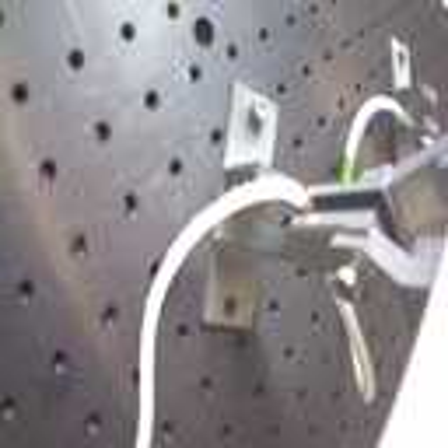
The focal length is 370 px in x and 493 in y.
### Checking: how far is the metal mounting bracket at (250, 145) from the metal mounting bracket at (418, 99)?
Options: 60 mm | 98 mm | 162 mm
162 mm

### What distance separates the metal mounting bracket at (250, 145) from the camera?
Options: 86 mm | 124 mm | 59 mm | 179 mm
179 mm

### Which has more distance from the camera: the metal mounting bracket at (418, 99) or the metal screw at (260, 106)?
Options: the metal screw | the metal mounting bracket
the metal mounting bracket

